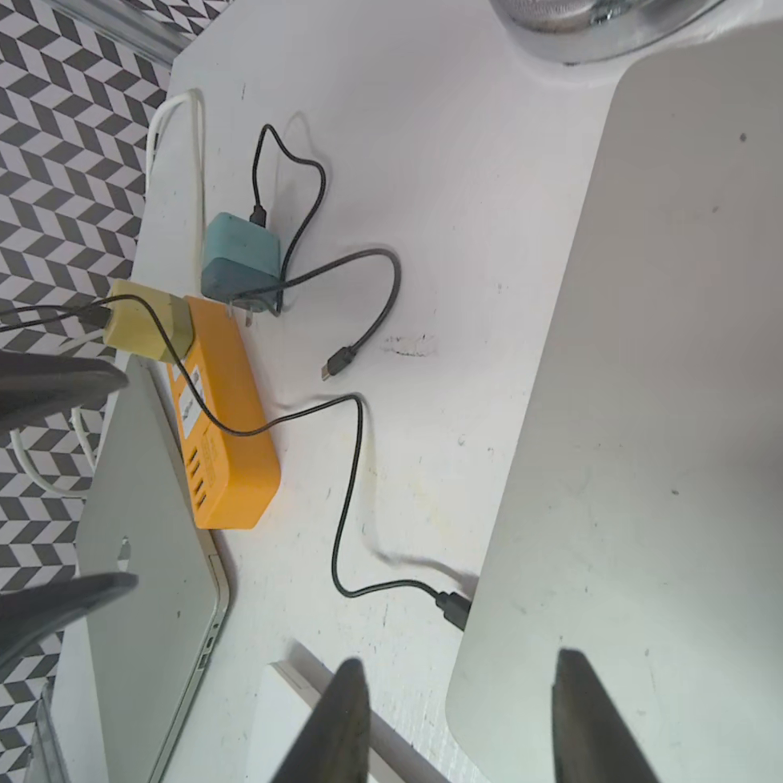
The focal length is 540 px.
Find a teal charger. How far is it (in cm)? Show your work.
Pixel: (241, 248)
Opposite edges: (202, 256), (280, 267)
Size in pixels = sqrt((280 - 202)^2 + (267 - 256)^2) = 79 px
True size: about 4.4 cm
Distance from the camera = focal length * true size / size in pixels = 540 * 4.4 / 79 = 30.1 cm
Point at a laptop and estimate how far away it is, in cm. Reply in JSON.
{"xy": [150, 632], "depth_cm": 37.7}
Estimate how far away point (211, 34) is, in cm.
50.7
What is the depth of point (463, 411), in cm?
21.0
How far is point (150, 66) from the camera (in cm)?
65.6
